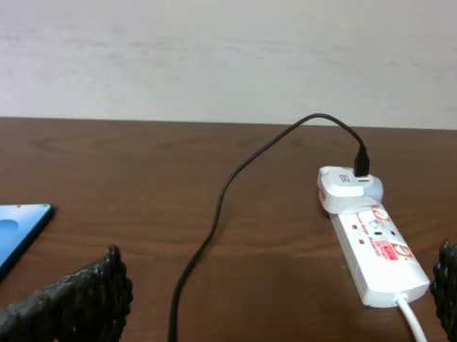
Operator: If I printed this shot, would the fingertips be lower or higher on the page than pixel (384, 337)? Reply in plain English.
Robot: In the shot, the fingertips appear higher than pixel (384, 337).
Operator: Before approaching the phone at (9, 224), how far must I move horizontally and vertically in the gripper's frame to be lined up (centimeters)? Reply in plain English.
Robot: It's 29.2 cm left and 12.2 cm down in the gripper's frame.
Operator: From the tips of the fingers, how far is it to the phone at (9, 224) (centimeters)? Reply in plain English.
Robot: 37.7 cm, roughly.
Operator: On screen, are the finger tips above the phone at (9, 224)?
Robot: No.
